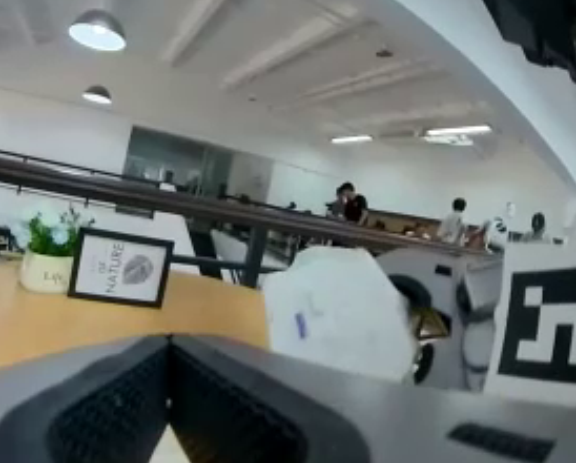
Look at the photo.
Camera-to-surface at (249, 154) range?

6.17 m, roughly.

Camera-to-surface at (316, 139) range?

6.62 m, roughly.

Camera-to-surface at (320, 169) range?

6.76 m, roughly.

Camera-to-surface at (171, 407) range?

0.10 m, roughly.

